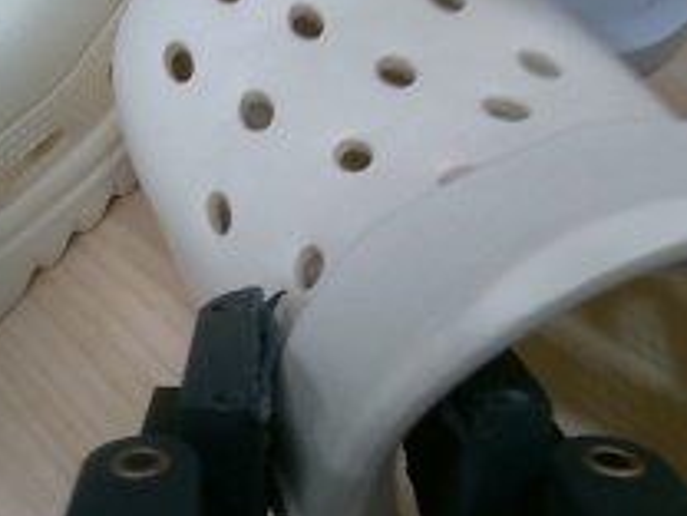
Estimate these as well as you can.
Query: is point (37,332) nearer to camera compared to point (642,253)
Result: No
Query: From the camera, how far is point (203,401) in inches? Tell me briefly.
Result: The distance between the lens and point (203,401) is 3.0 inches.
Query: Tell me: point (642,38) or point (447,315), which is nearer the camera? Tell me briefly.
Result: Of point (447,315) and point (642,38), the one nearer the lens is point (447,315).
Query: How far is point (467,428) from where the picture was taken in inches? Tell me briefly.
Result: Along the camera's viewing axis, point (467,428) is 3.0 inches out.
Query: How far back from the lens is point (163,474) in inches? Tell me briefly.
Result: Point (163,474) has a depth from the camera of 2.7 inches.
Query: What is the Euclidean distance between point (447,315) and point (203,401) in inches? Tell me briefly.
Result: The vector from point (447,315) to point (203,401) has a length of 1.1 inches.
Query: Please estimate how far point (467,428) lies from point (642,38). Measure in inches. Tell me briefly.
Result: As the crow flies, point (467,428) to point (642,38) is 5.5 inches.
